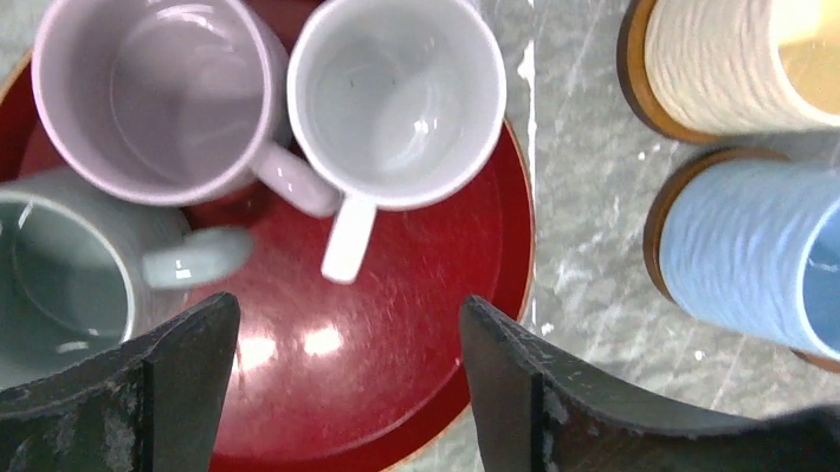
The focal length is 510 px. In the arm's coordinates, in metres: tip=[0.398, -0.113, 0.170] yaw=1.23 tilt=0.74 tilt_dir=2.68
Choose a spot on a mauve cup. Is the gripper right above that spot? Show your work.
Mauve cup: pixel (157, 58)
Spot straight below the gripper: (335, 255)
Error right in the picture ~ -0.090 m
Error up in the picture ~ 0.091 m
Picture right, in the arm's axes = (cos(yaw), sin(yaw)) = (cos(1.23), sin(1.23)) = (0.334, 0.942)
Picture up, in the arm's axes = (-sin(yaw), cos(yaw)) = (-0.942, 0.334)
Move = error right * picture right + error up * picture up = -0.090 * (0.334, 0.942) + 0.091 * (-0.942, 0.334) = (-0.116, -0.054) m
Goal = tip + move = (0.398, -0.113) + (-0.116, -0.054) = (0.282, -0.167) m
Distance to move = sqrt((-0.116)**2 + (-0.054)**2) = 0.128 m
Lined up (within 0.02 m)? 0.128 >= 0.02, so no
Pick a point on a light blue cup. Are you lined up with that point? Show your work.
Light blue cup: pixel (764, 250)
Spot straight below the gripper: (335, 255)
Error right in the picture ~ 0.204 m
Error up in the picture ~ 0.001 m
Picture right, in the arm's axes = (cos(yaw), sin(yaw)) = (cos(1.23), sin(1.23)) = (0.334, 0.942)
Picture up, in the arm's axes = (-sin(yaw), cos(yaw)) = (-0.942, 0.334)
Move = error right * picture right + error up * picture up = 0.204 * (0.334, 0.942) + 0.001 * (-0.942, 0.334) = (0.067, 0.193) m
Goal = tip + move = (0.398, -0.113) + (0.067, 0.193) = (0.465, 0.080) m
Distance to move = sqrt(0.067**2 + 0.193**2) = 0.204 m
Lined up (within 0.02 m)? 0.204 >= 0.02, so no
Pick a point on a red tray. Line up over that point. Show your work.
Red tray: pixel (349, 392)
Spot straight below the gripper: (335, 255)
Error right in the picture ~ 0.013 m
Error up in the picture ~ -0.103 m
Picture right, in the arm's axes = (cos(yaw), sin(yaw)) = (cos(1.23), sin(1.23)) = (0.334, 0.942)
Picture up, in the arm's axes = (-sin(yaw), cos(yaw)) = (-0.942, 0.334)
Move = error right * picture right + error up * picture up = 0.013 * (0.334, 0.942) + (-0.103) * (-0.942, 0.334) = (0.101, -0.022) m
Goal = tip + move = (0.398, -0.113) + (0.101, -0.022) = (0.499, -0.135) m
Distance to move = sqrt(0.101**2 + (-0.022)**2) = 0.103 m
Lined up before the move (within 0.02 m)? 0.103 >= 0.02, so no
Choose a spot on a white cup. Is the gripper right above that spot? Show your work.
White cup: pixel (395, 79)
Spot straight below the gripper: (335, 255)
Error right in the picture ~ 0.036 m
Error up in the picture ~ 0.085 m
Picture right, in the arm's axes = (cos(yaw), sin(yaw)) = (cos(1.23), sin(1.23)) = (0.334, 0.942)
Picture up, in the arm's axes = (-sin(yaw), cos(yaw)) = (-0.942, 0.334)
Move = error right * picture right + error up * picture up = 0.036 * (0.334, 0.942) + 0.085 * (-0.942, 0.334) = (-0.068, 0.062) m
Goal = tip + move = (0.398, -0.113) + (-0.068, 0.062) = (0.330, -0.051) m
Distance to move = sqrt((-0.068)**2 + 0.062**2) = 0.092 m
Lined up (within 0.02 m)? 0.092 >= 0.02, so no
